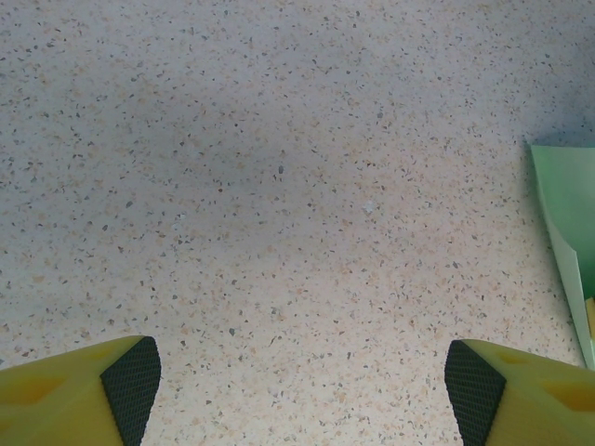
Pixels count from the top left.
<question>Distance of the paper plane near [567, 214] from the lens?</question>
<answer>Roughly 27.7 centimeters</answer>
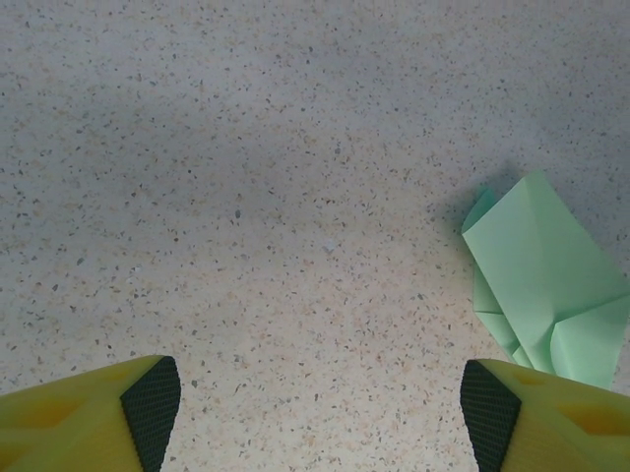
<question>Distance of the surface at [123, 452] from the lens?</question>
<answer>Roughly 6.9 centimeters</answer>
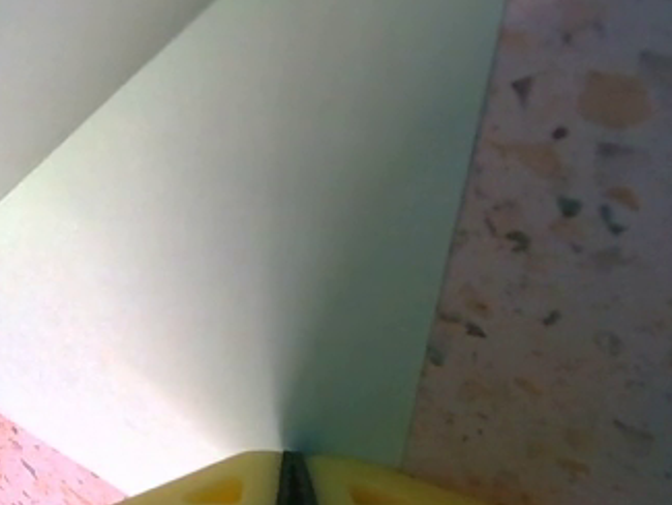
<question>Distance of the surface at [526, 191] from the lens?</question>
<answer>Roughly 6.1 centimeters</answer>
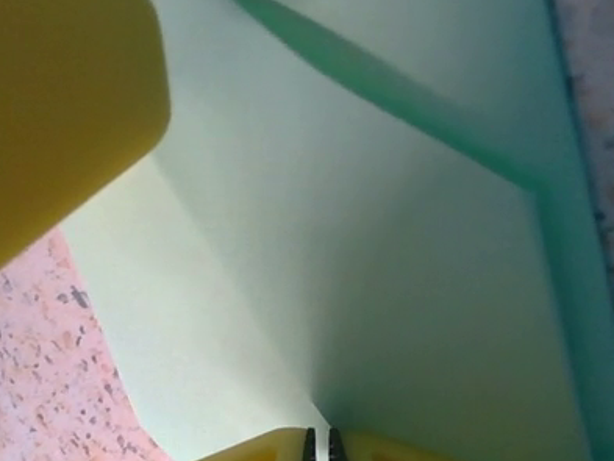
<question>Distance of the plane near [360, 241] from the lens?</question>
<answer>Roughly 7.8 centimeters</answer>
